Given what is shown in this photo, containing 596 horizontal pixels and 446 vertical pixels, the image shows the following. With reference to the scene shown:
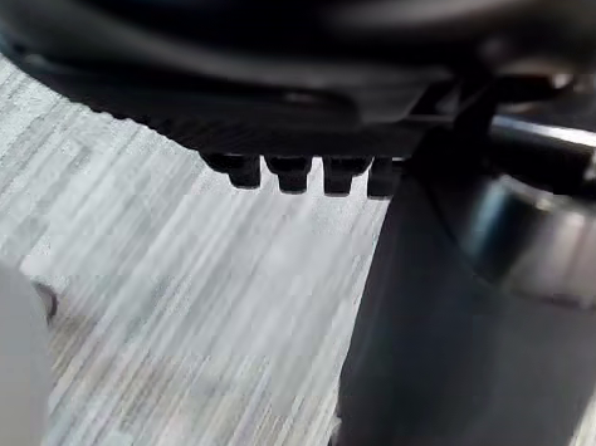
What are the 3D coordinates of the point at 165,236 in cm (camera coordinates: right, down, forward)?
(-17.8, 1.9, 51.8)

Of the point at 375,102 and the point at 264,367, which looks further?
the point at 264,367

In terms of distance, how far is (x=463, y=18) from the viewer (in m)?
0.042

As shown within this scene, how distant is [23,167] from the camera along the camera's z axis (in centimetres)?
50.0

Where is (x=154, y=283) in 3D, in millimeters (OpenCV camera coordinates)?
(-188, 80, 504)

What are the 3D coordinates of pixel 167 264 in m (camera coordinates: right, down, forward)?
(-0.173, 0.056, 0.512)

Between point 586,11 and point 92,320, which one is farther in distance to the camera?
point 92,320

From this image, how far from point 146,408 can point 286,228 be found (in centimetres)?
29.3

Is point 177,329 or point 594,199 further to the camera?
point 177,329

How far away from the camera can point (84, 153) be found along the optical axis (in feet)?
1.694

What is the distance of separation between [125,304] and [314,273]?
255 mm

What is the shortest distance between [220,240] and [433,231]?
50.3 centimetres

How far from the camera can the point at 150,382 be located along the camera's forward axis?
483mm

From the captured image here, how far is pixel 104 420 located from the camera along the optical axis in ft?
1.526

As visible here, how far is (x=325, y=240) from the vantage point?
0.572 metres

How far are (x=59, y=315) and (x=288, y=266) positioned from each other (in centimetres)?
28.7

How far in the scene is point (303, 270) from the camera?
1.823 ft

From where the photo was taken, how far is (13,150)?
0.502 meters

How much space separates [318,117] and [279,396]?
0.533 metres

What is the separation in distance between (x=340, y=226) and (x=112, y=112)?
0.529 meters

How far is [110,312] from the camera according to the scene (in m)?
0.487
